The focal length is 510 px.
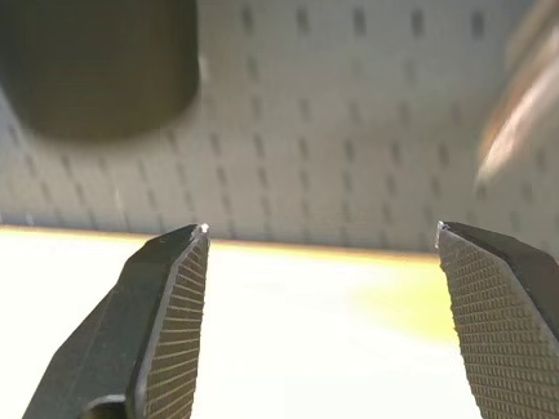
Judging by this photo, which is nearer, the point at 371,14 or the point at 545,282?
the point at 545,282

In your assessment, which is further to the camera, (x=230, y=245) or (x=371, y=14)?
(x=230, y=245)

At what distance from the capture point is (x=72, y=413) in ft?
0.20

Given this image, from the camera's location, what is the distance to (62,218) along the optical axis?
14.21 inches

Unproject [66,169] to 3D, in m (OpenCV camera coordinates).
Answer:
(-0.133, -0.025, 0.323)

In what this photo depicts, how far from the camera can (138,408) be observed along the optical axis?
62mm

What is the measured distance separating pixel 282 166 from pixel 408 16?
0.362 feet

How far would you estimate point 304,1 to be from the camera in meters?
0.21

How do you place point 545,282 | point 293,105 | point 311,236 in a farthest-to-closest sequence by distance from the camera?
1. point 311,236
2. point 293,105
3. point 545,282

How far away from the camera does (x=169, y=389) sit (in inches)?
2.84

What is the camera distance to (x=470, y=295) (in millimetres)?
93

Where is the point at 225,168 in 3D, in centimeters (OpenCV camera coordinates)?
(-3.1, -2.4, 29.8)

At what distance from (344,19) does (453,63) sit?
5.3 centimetres

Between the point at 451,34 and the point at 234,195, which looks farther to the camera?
the point at 234,195

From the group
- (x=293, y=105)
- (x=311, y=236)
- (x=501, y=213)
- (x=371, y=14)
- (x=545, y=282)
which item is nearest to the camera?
(x=545, y=282)

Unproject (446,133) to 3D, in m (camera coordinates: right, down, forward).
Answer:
(0.083, -0.038, 0.255)

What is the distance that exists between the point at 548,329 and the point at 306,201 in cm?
24.3

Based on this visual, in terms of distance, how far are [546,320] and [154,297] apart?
53mm

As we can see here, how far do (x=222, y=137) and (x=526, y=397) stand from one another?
0.23m

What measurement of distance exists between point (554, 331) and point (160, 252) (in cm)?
5.9

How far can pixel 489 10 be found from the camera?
0.671ft

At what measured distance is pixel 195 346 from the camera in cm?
8.8

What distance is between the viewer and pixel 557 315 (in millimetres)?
68
